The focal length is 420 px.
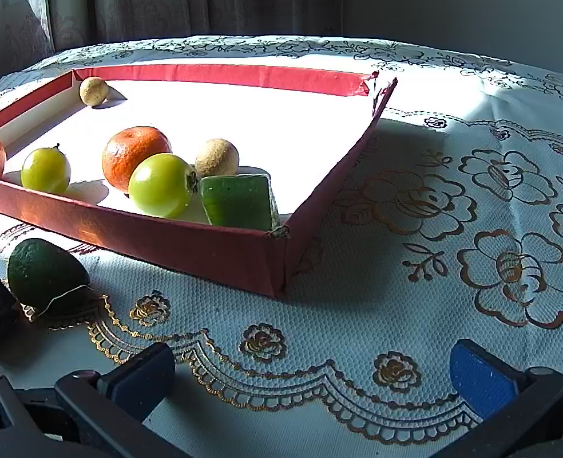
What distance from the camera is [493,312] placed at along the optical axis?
16.7cm

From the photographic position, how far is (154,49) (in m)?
0.548

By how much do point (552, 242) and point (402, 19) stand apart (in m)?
1.095

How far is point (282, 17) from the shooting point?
1082mm

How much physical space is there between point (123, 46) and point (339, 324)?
2.034 ft

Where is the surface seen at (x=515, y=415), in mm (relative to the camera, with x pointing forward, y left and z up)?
(66, -43, -35)

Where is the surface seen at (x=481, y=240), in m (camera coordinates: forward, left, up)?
(0.202, -0.101, -0.005)

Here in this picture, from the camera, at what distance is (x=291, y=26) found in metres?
1.108

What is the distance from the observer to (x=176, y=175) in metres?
0.214

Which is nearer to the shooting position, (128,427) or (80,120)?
(128,427)

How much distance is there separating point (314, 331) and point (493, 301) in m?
0.080

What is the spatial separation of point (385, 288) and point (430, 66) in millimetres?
353

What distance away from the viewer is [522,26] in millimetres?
911

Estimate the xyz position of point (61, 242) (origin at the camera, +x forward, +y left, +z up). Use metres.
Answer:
(0.220, 0.125, -0.007)

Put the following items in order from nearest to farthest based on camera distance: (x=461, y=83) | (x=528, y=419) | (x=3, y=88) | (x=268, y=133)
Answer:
1. (x=528, y=419)
2. (x=268, y=133)
3. (x=461, y=83)
4. (x=3, y=88)

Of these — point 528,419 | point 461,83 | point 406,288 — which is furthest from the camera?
point 461,83

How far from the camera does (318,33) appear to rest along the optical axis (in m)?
1.182

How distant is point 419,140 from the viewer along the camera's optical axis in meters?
0.291

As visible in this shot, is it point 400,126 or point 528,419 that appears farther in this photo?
point 400,126

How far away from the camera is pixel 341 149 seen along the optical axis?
273 mm

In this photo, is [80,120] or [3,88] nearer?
[80,120]

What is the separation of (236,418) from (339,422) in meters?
0.036

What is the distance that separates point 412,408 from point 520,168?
0.199m
